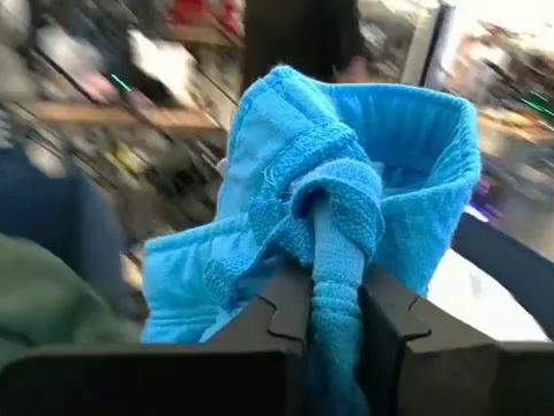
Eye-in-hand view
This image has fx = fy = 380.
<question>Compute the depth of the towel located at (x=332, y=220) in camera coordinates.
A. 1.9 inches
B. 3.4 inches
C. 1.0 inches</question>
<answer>B.</answer>
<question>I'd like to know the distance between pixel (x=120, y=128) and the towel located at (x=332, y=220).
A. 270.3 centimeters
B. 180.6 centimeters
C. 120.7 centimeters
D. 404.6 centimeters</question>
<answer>B.</answer>
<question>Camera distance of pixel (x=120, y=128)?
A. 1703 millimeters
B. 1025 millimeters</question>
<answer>A.</answer>
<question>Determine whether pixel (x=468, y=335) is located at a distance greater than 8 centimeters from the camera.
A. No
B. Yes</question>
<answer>A.</answer>
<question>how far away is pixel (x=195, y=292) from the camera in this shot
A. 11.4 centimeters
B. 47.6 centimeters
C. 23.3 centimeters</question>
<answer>A.</answer>
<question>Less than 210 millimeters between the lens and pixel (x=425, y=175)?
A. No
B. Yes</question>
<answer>B.</answer>
